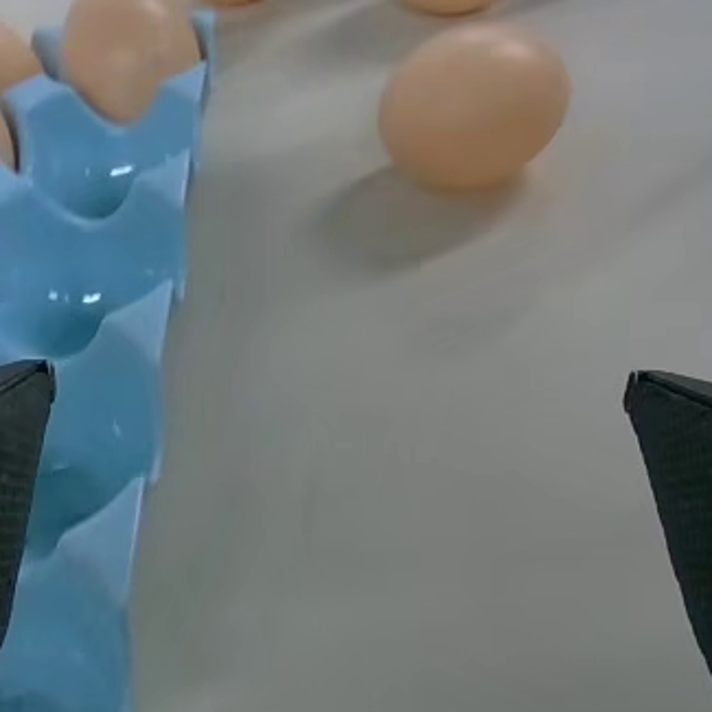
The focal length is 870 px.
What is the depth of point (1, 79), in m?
0.252
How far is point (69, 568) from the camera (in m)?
0.137
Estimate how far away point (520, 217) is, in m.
0.221
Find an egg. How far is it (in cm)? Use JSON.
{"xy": [472, 106], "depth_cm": 20.8}
